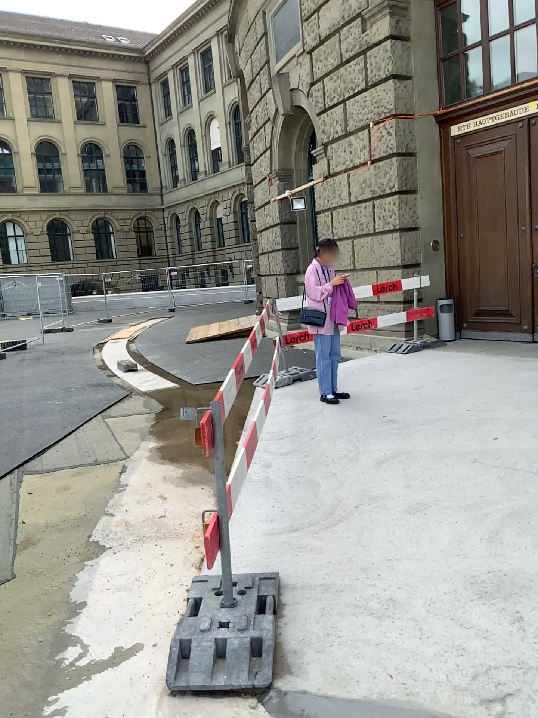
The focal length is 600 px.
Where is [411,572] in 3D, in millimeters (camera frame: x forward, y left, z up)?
(2844, -676, -1025)

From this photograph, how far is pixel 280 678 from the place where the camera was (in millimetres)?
2219

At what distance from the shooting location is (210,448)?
245cm

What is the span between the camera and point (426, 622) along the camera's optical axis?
246 cm

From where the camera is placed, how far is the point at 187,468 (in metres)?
4.88

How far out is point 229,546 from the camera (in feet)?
10.2

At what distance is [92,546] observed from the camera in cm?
350

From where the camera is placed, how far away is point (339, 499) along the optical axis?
372 cm

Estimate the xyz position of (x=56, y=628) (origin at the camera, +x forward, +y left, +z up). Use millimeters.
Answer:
(2717, 975, -1235)

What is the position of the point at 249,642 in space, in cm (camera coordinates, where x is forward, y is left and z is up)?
(229, 8, -109)

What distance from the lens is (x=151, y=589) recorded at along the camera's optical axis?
3002mm

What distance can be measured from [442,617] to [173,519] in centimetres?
192

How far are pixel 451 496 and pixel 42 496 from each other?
3061 millimetres

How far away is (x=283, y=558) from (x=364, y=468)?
1.28m

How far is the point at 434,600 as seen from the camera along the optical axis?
2613 mm
